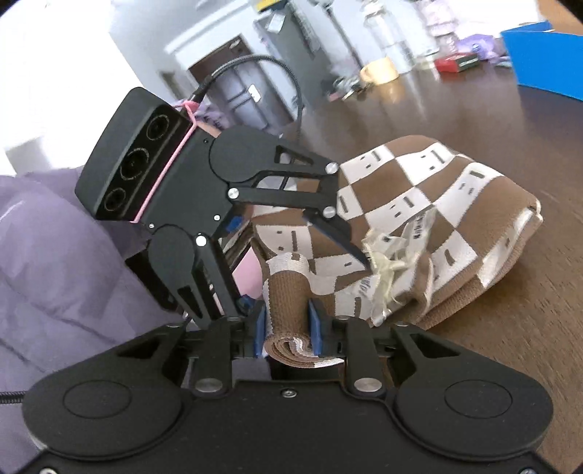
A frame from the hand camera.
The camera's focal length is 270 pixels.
Tell me how far into the scene the surface at x=436, y=302 sits, measured from the camera. -> ~170mm
What's the depth of the surface at x=281, y=39 in this frame? -> ~2309mm
What is the depth value of the surface at x=214, y=35? -> ~3012mm
What's the z-distance of the surface at x=308, y=313 from the camera? -> ~121mm
please estimate depth for the surface at x=194, y=31 -> ~2947mm
Which of the surface at x=357, y=382 and the surface at x=201, y=147 is at the front, depth-wise? -> the surface at x=357, y=382
Work out how far the surface at x=201, y=147 is from the surface at x=357, y=382. -> ~143mm
